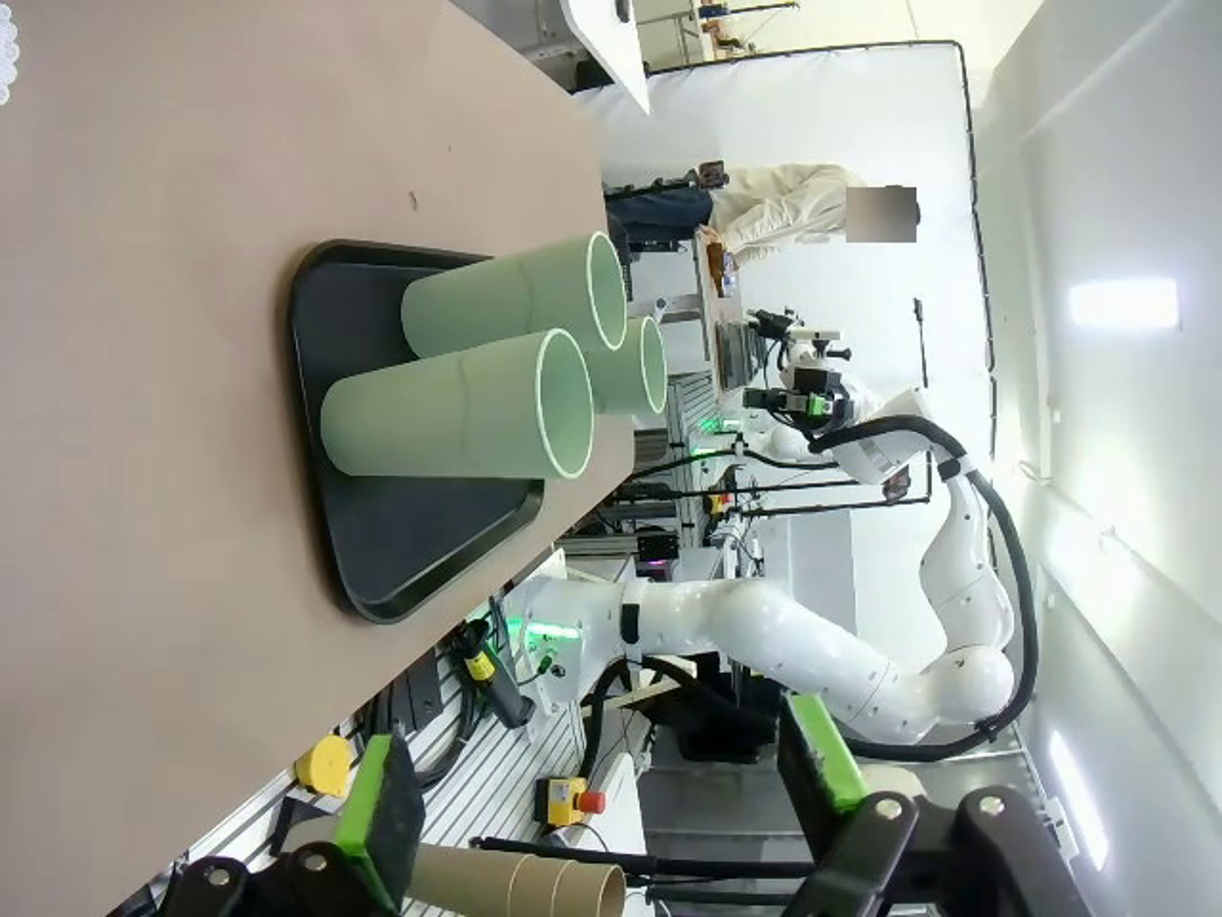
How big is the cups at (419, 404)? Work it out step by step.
Physical span: about 16.9 cm
Opposite edges: (323, 404), (594, 404)
Span in pixels = 594 - 323 = 271 px
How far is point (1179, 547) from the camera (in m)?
2.260
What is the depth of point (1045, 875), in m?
0.068
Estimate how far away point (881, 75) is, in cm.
292.1
